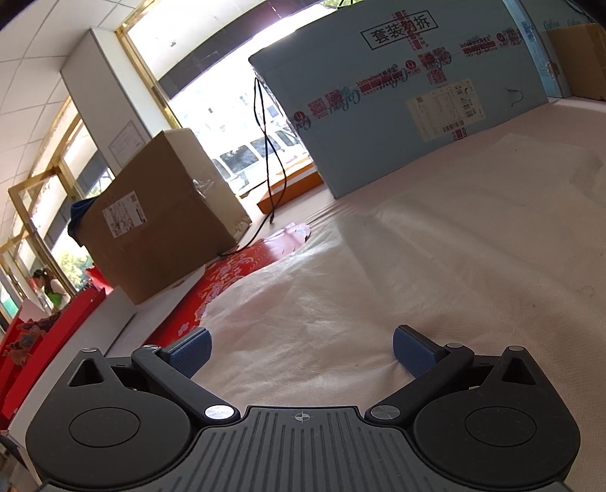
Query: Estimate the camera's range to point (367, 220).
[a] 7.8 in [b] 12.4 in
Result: b
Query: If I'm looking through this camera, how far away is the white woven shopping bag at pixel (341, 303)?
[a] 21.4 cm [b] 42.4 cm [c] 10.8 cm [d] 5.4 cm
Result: a
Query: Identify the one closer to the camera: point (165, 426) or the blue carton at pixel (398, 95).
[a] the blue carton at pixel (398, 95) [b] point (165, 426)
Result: b
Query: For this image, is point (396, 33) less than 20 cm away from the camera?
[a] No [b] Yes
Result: a
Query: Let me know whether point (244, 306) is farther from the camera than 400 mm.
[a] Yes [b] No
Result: b
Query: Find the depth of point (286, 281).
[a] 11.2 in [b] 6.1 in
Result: a
